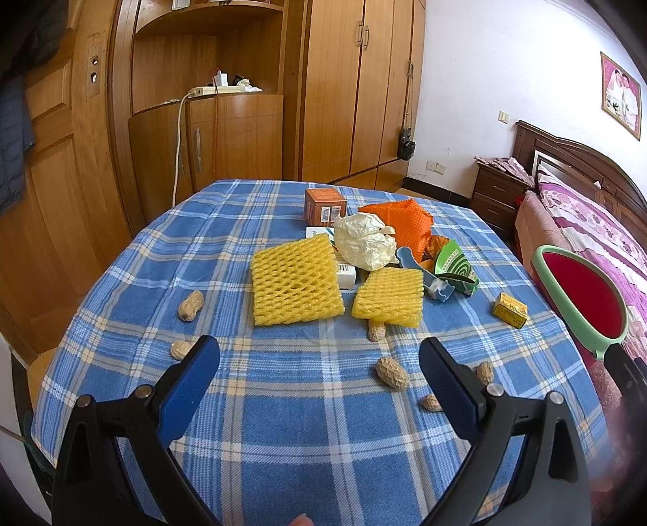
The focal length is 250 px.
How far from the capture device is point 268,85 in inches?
29.79

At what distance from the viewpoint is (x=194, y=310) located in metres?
0.193

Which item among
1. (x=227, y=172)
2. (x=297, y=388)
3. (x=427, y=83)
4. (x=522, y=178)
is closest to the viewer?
(x=297, y=388)

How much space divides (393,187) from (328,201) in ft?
6.189

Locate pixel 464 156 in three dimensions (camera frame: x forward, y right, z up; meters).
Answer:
(1.803, 1.237, 0.940)

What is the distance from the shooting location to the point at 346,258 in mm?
241

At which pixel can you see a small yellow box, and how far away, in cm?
(510, 310), 20.8 cm

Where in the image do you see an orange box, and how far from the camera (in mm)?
(324, 206), 310 mm

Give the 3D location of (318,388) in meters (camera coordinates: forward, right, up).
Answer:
(0.157, -0.003, -0.086)

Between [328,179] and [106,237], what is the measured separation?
0.952m

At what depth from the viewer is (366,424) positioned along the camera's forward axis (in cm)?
13.7

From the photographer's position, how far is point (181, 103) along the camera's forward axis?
55.1 cm

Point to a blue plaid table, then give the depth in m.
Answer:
(283, 409), 0.142 m

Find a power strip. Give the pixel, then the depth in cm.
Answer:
(210, 90), 58.5 cm

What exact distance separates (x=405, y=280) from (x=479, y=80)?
7.493 feet

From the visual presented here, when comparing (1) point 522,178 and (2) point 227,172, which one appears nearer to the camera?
(2) point 227,172

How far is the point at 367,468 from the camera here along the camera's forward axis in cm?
11.1

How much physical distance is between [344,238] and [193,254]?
17.6 centimetres

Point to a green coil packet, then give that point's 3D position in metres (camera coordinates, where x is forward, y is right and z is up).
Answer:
(454, 267), at (0.255, 0.148, -0.005)

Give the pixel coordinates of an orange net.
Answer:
[409, 220]

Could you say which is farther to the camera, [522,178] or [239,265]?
[522,178]

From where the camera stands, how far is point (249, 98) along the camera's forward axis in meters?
0.671

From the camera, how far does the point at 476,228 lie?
15.90 inches
